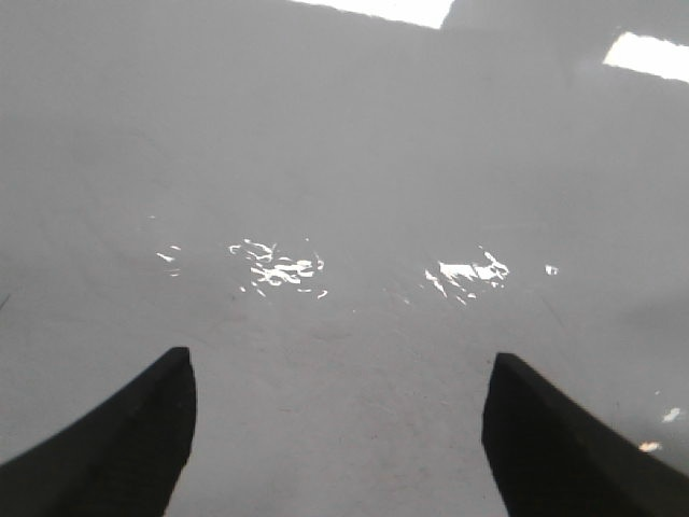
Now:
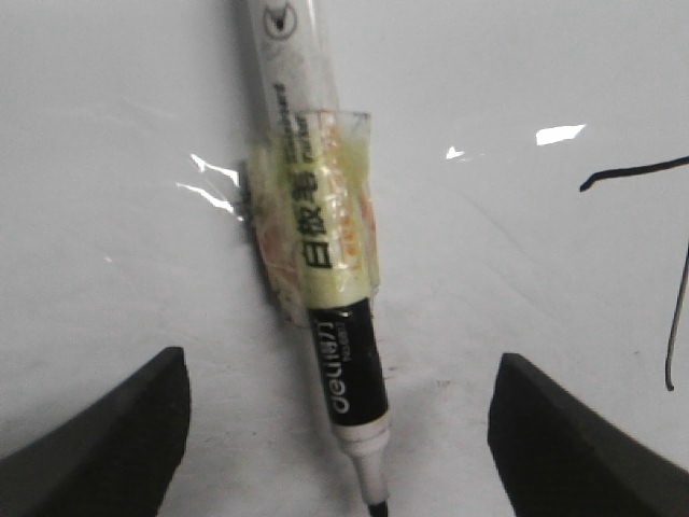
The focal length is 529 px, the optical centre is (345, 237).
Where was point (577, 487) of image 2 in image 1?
on the gripper
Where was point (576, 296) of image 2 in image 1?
[586, 362]
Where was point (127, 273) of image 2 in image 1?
[390, 304]
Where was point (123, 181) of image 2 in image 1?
[398, 262]
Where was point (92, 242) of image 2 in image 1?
[380, 287]
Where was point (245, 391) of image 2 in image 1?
[425, 377]
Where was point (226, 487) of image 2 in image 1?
[406, 428]
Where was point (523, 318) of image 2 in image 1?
[559, 368]
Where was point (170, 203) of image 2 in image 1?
[413, 275]
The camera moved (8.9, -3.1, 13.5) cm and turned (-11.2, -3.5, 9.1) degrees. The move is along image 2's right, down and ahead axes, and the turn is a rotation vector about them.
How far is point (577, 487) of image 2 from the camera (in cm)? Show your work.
Same point in image 1: it moves with the camera, so can't triangulate
Depth by eye ~ 8.0 cm
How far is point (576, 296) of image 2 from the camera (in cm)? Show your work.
Same point in image 1: (586, 362)
Lens distortion: small
Without the rotation = (586, 362) rotated by (11.2, 3.5, -9.1) degrees = (630, 217)
Shift in y = 217 - 296 = -79 px
Pixels from centre = 217 - 237 = -20 px
Depth = (focal length * move down - pixels from centre * move ahead) / shift = (529 * (-3.1) - (-20) * 13.5) / (-79) = (-1639.9 - (-270)) / (-79) = -1369.9 / (-79) = 17.3 cm
